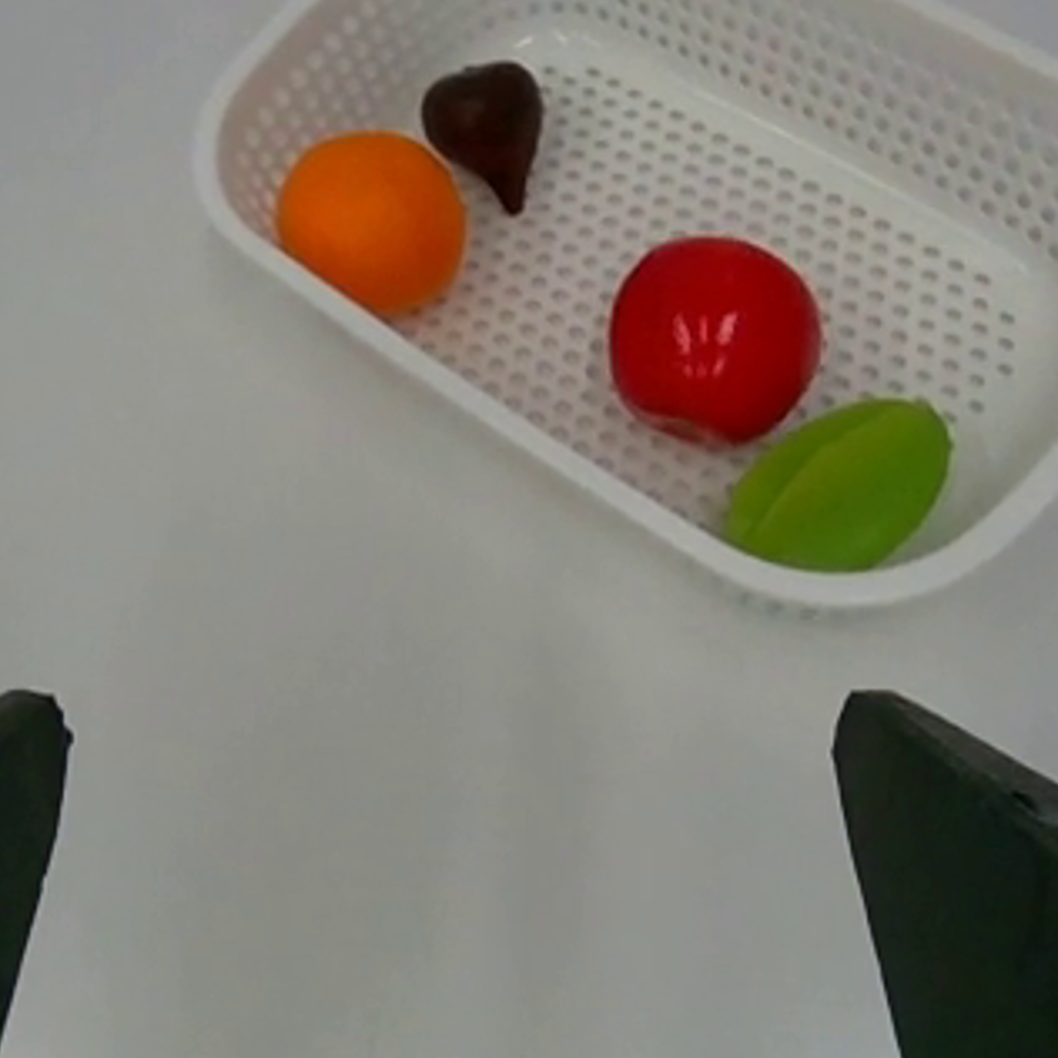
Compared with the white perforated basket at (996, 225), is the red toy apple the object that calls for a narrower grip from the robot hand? Yes.
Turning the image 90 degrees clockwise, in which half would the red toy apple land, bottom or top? Bottom.
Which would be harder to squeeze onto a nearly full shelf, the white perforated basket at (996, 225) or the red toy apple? The white perforated basket.
